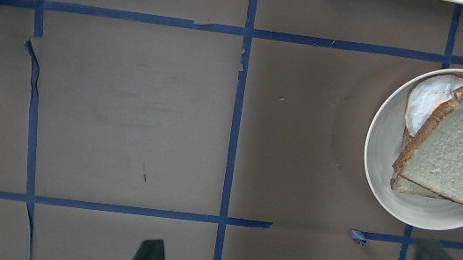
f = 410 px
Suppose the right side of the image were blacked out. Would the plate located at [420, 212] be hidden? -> yes
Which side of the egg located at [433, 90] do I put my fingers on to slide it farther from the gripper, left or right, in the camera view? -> left
